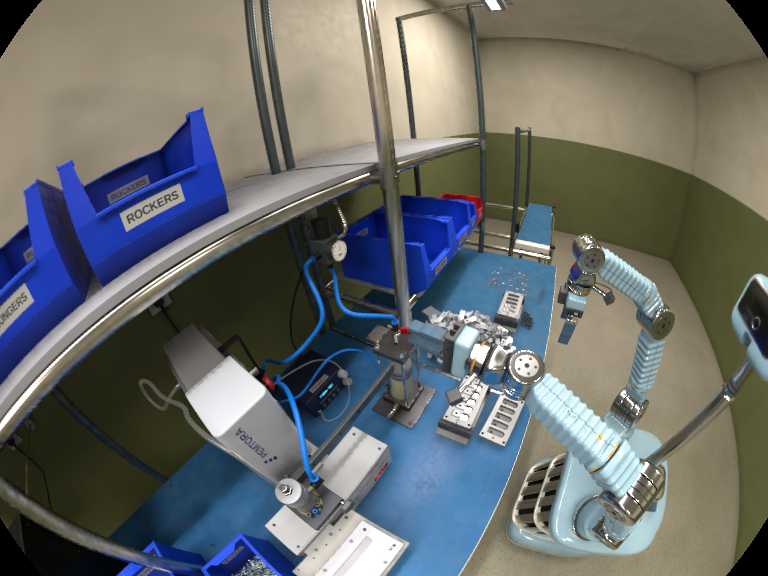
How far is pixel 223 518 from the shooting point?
39.5 cm

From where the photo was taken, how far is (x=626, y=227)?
8.382ft

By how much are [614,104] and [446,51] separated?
222.0cm

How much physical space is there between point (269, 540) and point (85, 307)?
57.5 centimetres

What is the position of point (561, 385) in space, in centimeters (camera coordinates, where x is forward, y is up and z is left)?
(35.0, -15.7, -28.6)

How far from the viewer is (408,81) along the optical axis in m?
0.985

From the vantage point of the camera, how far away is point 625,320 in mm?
1696

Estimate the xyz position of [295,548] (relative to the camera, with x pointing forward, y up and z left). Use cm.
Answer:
(29.6, -45.7, 15.5)

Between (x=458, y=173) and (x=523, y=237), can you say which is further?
(x=458, y=173)

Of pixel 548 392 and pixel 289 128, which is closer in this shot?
pixel 548 392

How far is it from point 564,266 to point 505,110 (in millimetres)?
2155

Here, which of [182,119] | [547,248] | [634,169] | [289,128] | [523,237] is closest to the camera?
[182,119]

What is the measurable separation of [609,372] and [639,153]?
2851 millimetres

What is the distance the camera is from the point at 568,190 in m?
2.861

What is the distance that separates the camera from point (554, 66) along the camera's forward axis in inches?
80.29

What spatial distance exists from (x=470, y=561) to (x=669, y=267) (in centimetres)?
406.2

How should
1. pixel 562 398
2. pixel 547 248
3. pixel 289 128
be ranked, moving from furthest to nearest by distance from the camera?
pixel 547 248 > pixel 289 128 > pixel 562 398

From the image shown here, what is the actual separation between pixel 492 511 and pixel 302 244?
45.48 inches

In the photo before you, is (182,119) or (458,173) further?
(458,173)

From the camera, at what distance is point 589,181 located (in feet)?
8.576

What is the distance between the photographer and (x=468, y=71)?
2290 mm

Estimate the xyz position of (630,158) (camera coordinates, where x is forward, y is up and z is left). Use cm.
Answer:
(208.8, 162.6, -309.5)

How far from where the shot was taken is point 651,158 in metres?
1.885
